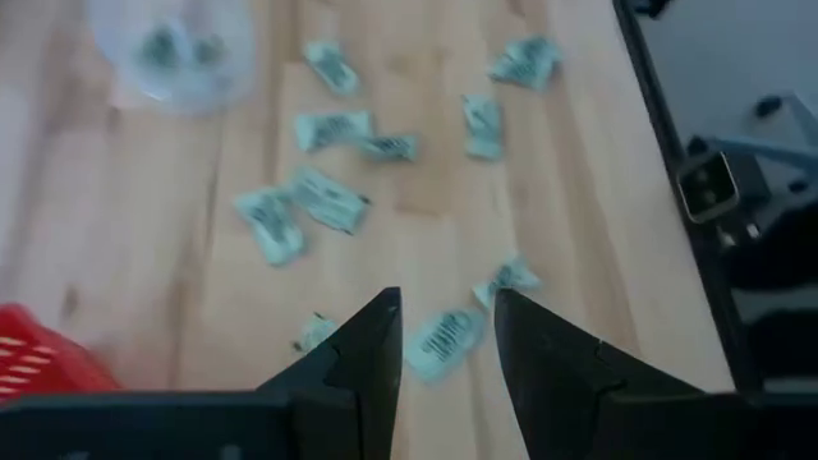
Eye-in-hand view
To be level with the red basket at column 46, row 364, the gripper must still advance 10.7 cm.
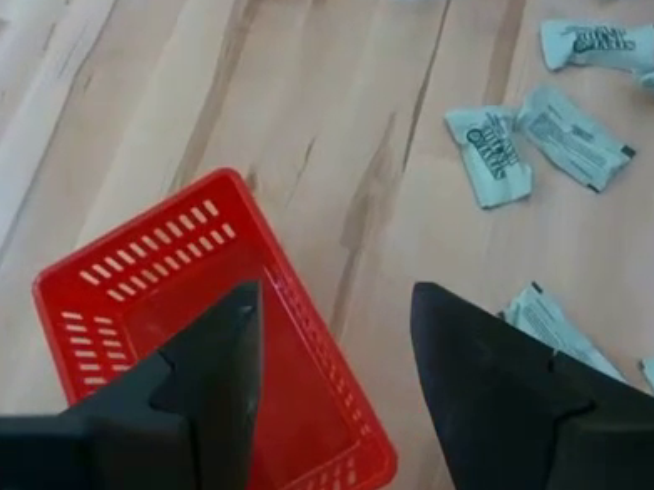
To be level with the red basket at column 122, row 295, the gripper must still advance 16.3 cm.
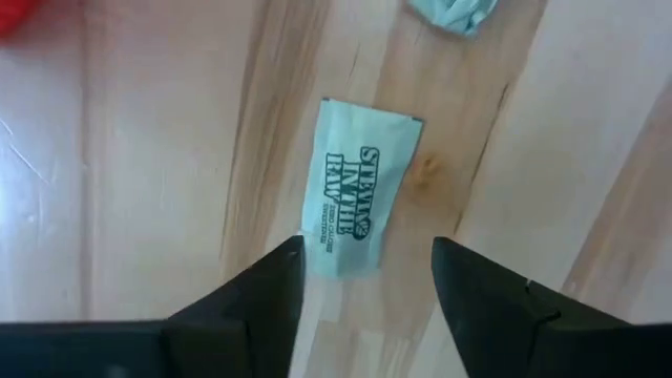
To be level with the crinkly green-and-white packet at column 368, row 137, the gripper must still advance 1.8 cm.
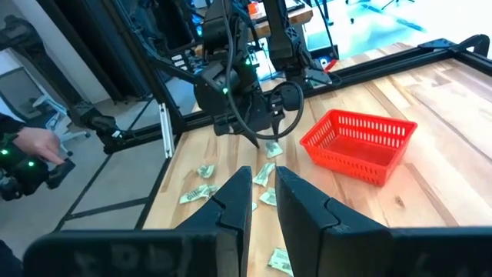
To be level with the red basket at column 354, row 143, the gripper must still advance 34.1 cm.
